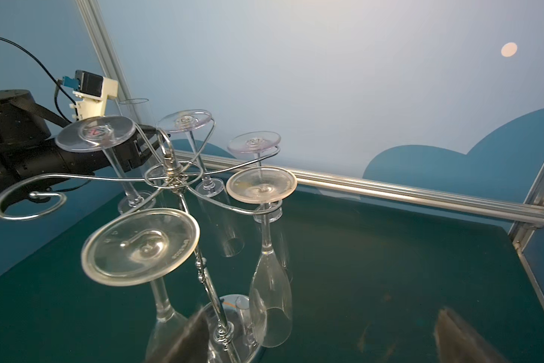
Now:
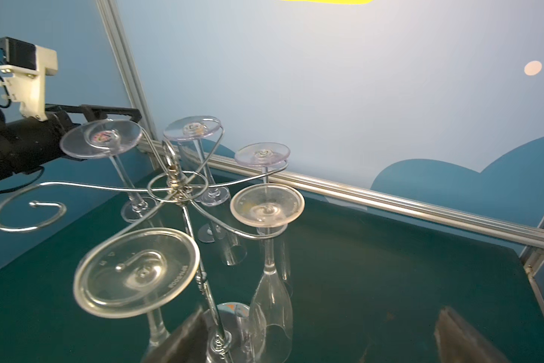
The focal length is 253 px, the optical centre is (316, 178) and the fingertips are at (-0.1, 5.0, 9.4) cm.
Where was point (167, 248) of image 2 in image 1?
[168, 226]
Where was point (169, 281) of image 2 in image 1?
[171, 253]
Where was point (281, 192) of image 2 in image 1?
[274, 174]
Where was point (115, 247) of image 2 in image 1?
[118, 226]
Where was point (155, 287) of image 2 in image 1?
[159, 260]
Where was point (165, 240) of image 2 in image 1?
[165, 220]
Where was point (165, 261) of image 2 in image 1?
[166, 238]
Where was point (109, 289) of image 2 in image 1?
[116, 263]
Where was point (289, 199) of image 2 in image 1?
[282, 178]
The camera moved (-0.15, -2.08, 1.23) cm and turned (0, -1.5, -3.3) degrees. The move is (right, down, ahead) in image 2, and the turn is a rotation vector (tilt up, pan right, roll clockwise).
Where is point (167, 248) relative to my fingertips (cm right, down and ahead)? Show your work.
Same point in image 1: (168, 226)
Lens distortion: small
With the camera's turn undone = (168, 226) rotated by (0, 1.5, 3.3) degrees = (174, 217)
Shift in y = 217 - 248 = -31 px
Pixels from centre = 217 - 178 = 39 px
Depth = (focal length * move down - pixels from centre * move ahead) / shift = (253 * (-2.08) - 39 * 1.23) / (-31) = (-526.24 - 47.97) / (-31) = -574.21 / (-31) = 18.5 cm
Right of the camera: about -11.0 cm
Down from the camera: about 4.9 cm
From the fingertips = (right, down, depth) - fingertips = (-11.0, 4.9, 18.5) - (-0.1, 5.0, 9.4) = (-10.9, -0.1, 9.1) cm
Would closing now pinch that exact spot? no
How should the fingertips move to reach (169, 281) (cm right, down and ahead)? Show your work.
Same point in image 1: (171, 253)
Lens distortion: small
With the camera's turn undone = (171, 253) rotated by (0, 1.5, 3.3) degrees = (176, 244)
Shift in y = 244 - 281 = -37 px
Pixels from centre = 244 - 178 = 66 px
Depth = (focal length * move down - pixels from centre * move ahead) / shift = (253 * (-2.08) - 66 * 1.23) / (-37) = (-526.24 - 81.18) / (-37) = -607.42 / (-37) = 16.4 cm
Right of the camera: about -9.6 cm
Down from the camera: about 6.3 cm
From the fingertips = (right, down, depth) - fingertips = (-9.6, 6.3, 16.4) - (-0.1, 5.0, 9.4) = (-9.5, 1.3, 7.0) cm
Would closing now pinch that exact spot? no
